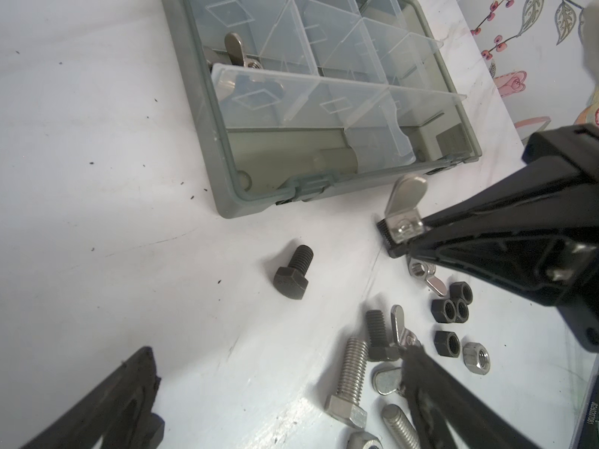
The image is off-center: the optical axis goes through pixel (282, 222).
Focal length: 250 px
- State the position of the silver wing nut relative to the fingertips of the gripper as x, y, z values in m, with the camera axes being x right, y down, z forward.
= 0.070, -0.057, 0.045
